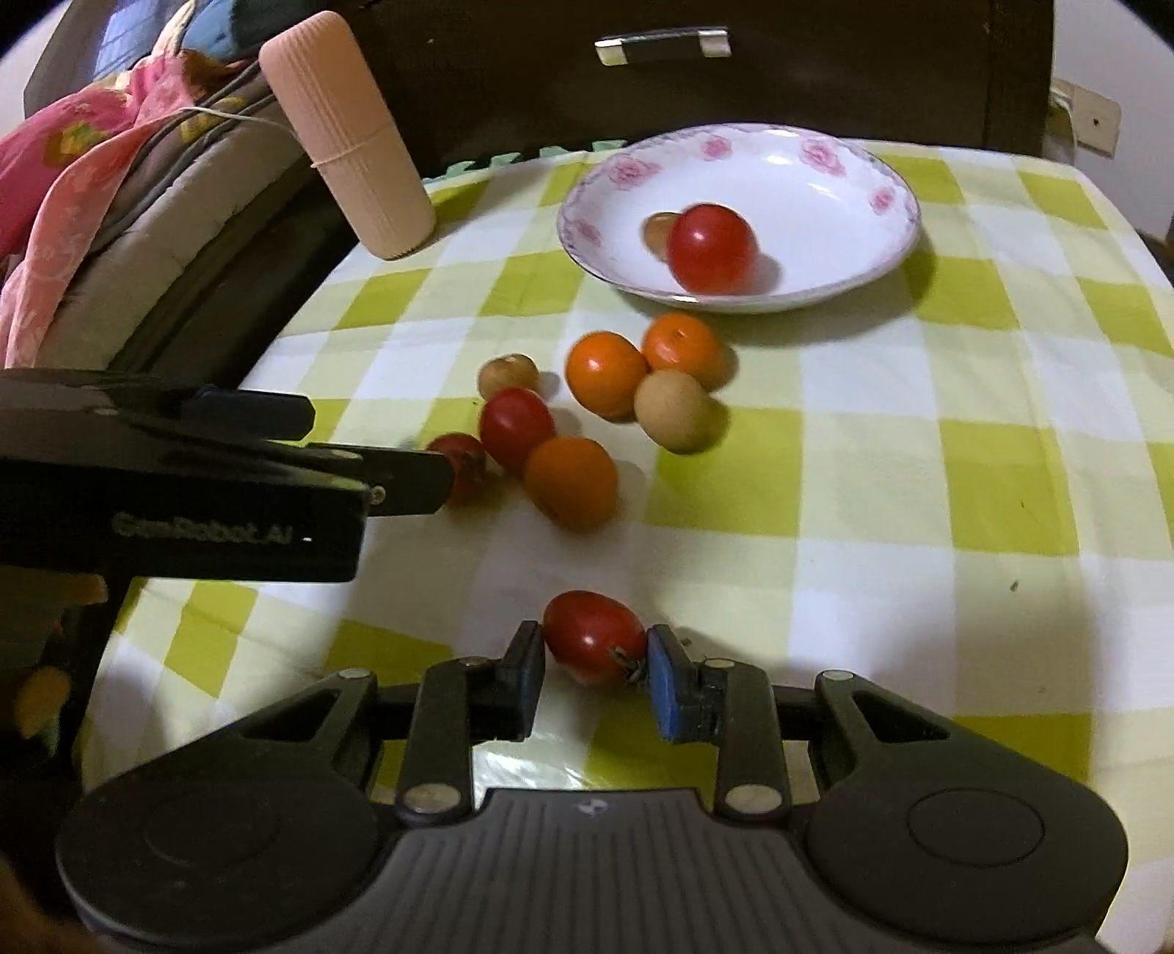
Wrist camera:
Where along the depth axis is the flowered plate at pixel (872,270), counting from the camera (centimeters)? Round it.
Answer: 18 cm.
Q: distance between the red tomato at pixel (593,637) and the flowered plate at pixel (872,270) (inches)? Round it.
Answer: 7 in.
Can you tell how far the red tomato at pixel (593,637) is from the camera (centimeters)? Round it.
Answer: 13 cm.
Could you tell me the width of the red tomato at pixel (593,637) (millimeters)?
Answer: 29 mm.
